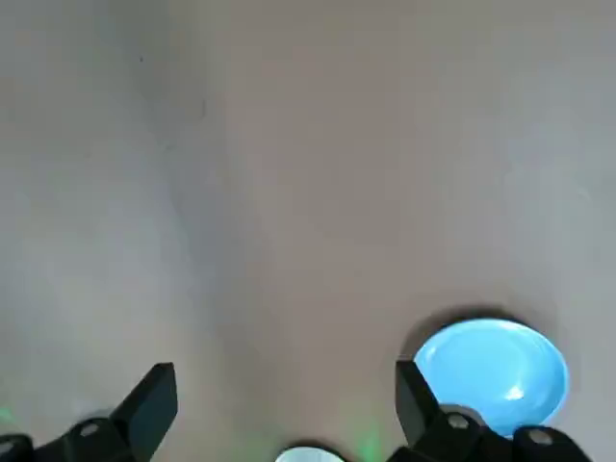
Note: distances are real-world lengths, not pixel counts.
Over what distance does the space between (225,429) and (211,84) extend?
1.861 feet

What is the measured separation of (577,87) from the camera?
0.381 meters

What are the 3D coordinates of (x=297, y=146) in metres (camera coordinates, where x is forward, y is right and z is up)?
(0.463, -0.014, 0.107)

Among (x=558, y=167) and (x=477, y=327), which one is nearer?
(x=558, y=167)

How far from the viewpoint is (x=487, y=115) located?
1.337 feet

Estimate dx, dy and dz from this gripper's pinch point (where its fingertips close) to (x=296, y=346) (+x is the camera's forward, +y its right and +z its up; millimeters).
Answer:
(409, -10, -117)

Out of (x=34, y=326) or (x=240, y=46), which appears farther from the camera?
(x=34, y=326)

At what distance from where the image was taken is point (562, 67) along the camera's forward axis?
0.379 m

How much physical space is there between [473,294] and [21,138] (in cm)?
67.4

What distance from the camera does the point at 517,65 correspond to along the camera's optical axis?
0.386m

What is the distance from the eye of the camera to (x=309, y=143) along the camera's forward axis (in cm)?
45.9

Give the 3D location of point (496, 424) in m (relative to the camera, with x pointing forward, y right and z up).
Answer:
(0.531, 0.269, -0.277)

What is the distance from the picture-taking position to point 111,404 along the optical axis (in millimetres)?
692

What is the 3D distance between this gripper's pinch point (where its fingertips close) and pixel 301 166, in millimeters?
343

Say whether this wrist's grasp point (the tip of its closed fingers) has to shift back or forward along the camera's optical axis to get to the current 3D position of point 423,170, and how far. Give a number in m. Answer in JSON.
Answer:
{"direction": "forward", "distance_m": 0.285}

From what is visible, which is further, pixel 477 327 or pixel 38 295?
pixel 38 295

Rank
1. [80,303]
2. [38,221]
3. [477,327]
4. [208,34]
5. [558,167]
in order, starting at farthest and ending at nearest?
[80,303] > [38,221] > [477,327] > [208,34] > [558,167]

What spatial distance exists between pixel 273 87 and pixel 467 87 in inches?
8.62

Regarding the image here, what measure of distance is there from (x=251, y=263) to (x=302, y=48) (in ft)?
0.940

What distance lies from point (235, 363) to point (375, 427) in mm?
245

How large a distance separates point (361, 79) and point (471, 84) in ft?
0.389

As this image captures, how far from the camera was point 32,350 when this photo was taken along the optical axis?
27.05 inches

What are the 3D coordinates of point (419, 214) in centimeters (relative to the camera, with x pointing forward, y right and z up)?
(45.9, 13.5, 2.3)

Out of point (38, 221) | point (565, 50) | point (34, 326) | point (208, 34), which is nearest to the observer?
point (565, 50)

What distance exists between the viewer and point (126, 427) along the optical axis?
103 mm

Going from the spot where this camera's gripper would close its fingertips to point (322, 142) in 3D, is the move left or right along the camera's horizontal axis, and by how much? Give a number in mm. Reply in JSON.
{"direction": "right", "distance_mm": 25}

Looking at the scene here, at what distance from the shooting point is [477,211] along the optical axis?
1.453ft
